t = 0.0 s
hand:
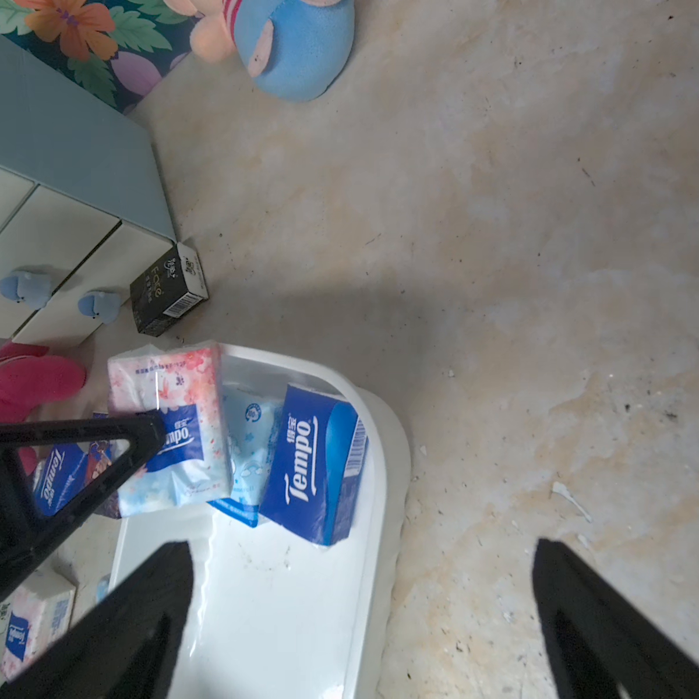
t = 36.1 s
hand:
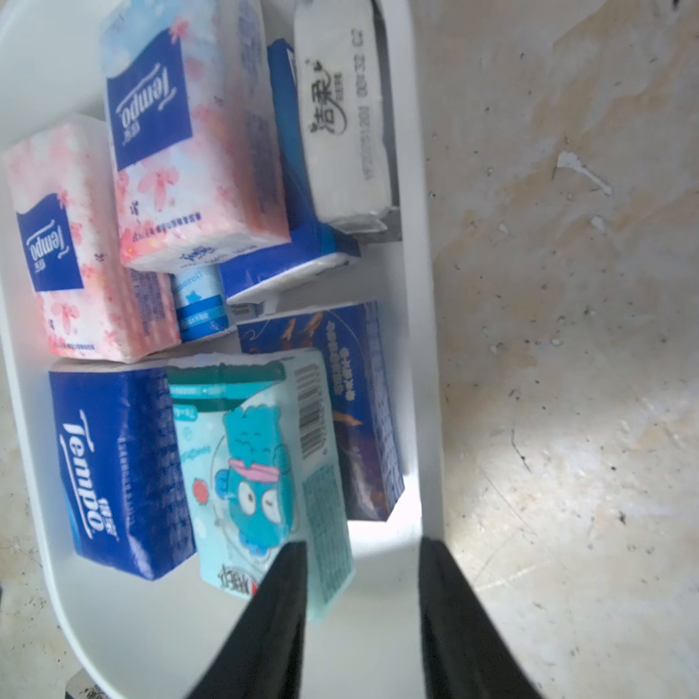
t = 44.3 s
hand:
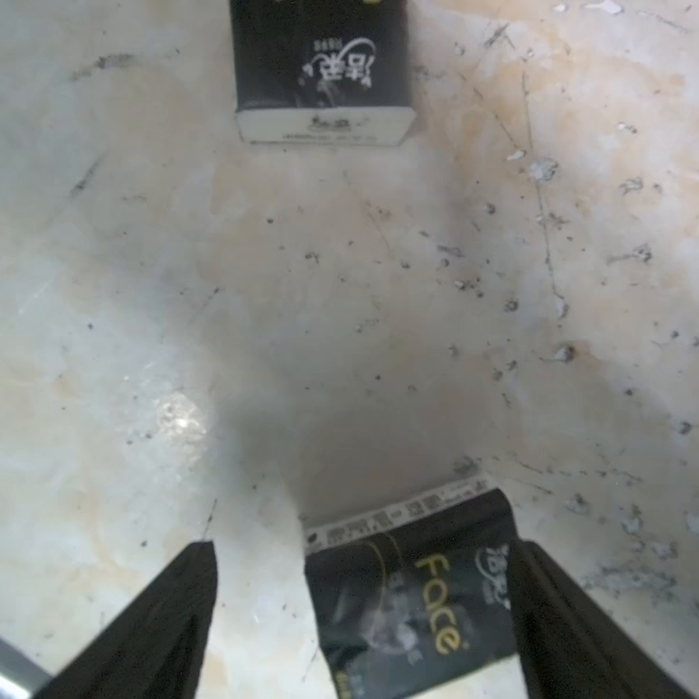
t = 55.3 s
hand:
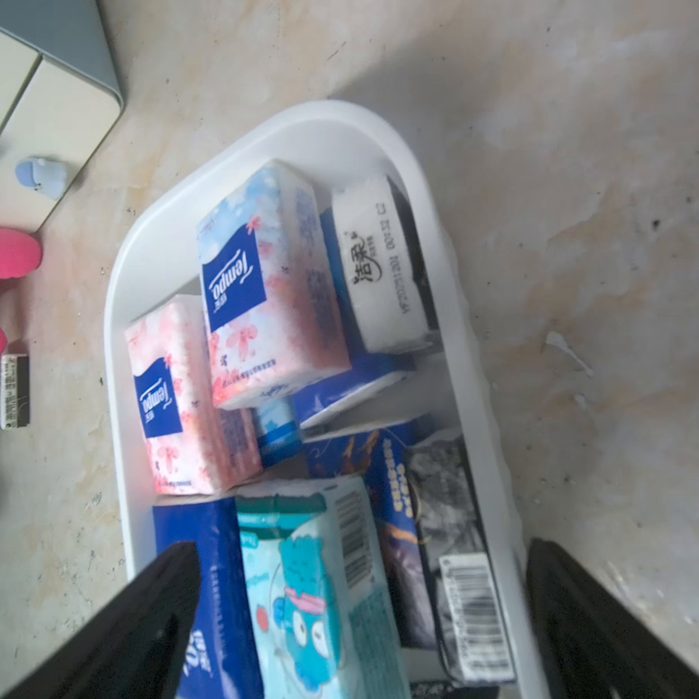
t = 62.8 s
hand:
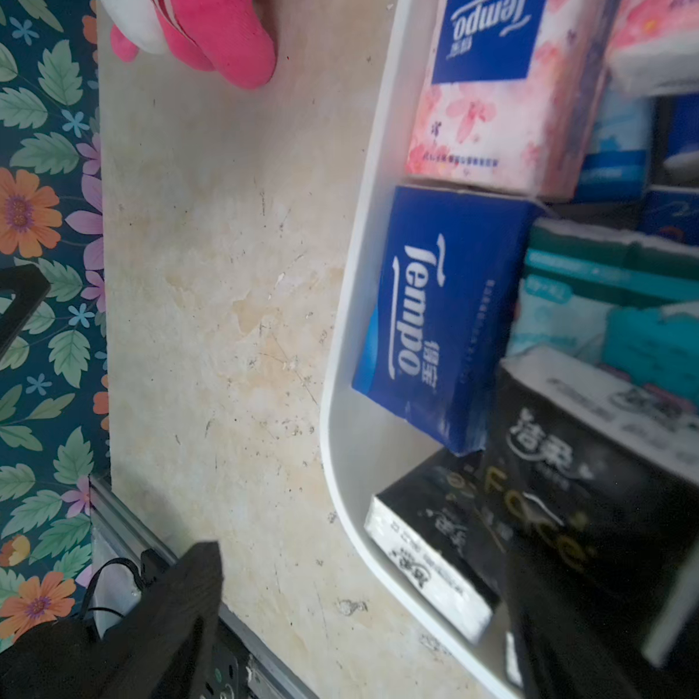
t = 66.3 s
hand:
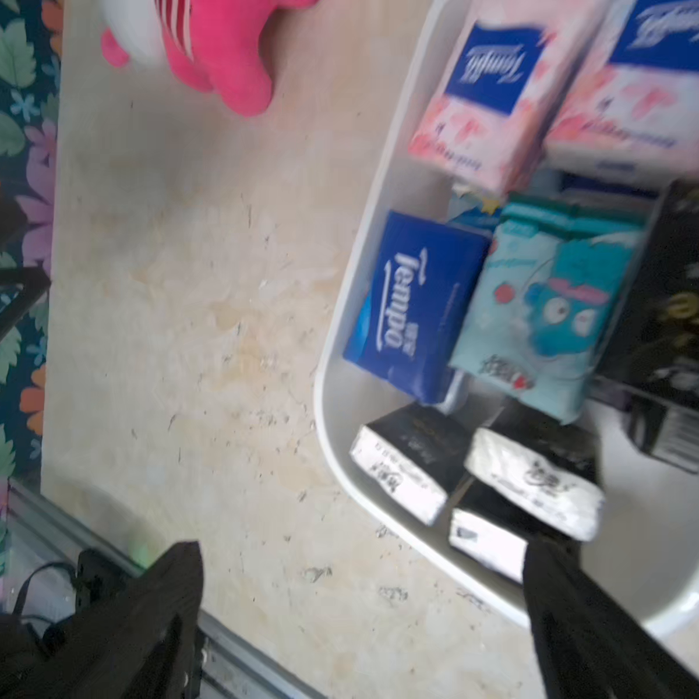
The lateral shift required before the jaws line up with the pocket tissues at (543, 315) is 7 centimetres right.
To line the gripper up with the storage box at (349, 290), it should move 0 centimetres right and 3 centimetres up.
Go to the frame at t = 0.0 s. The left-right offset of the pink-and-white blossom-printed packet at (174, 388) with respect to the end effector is 9 centimetres left.
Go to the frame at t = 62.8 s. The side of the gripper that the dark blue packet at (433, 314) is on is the right.
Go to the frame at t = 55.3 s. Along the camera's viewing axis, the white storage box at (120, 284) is 18 centimetres out.
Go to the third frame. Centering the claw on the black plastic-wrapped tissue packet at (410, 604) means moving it 2 centimetres right and 2 centimetres down.
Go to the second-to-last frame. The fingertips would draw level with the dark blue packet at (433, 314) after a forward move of 5 centimetres.
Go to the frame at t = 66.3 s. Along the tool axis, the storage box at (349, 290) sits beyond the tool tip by 11 centimetres.
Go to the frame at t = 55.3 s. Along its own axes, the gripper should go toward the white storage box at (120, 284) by 11 centimetres left and 3 centimetres up.
